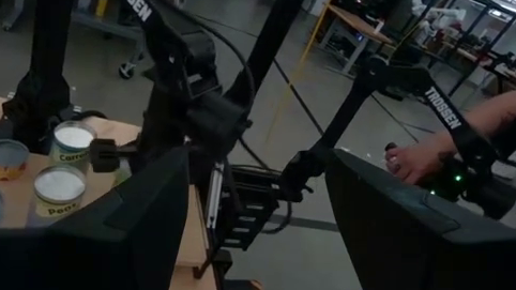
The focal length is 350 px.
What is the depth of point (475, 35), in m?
4.543
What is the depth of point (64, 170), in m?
0.493
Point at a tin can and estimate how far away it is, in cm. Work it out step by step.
Pixel: (5, 153)
Edges: (6, 139), (6, 180)
Span in pixels = 180 - 139 = 41 px
True span ≈ 7.0 cm
Distance = focal length × true span / span in pixels = 350 × 7.0 / 41 = 59.8 cm
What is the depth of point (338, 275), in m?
1.932
